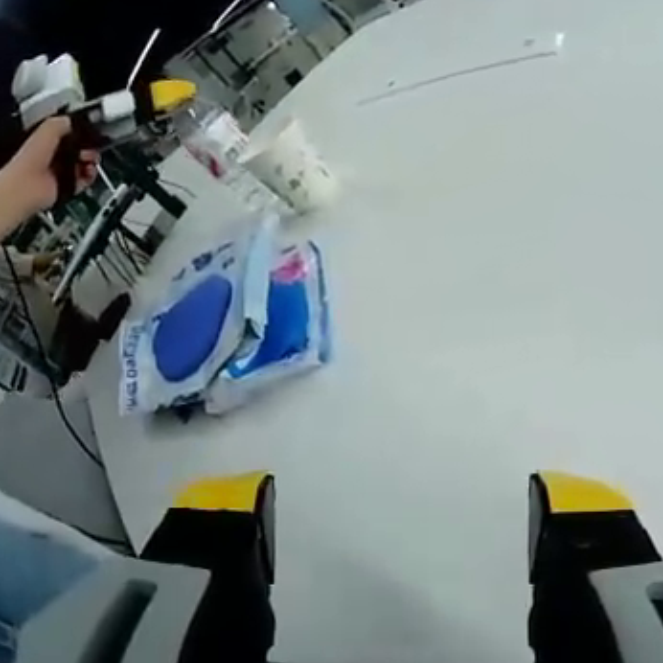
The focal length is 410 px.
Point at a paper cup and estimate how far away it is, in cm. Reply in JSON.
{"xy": [288, 165], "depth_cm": 34.2}
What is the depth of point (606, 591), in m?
0.049
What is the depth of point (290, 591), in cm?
15.9
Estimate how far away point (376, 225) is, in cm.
30.2
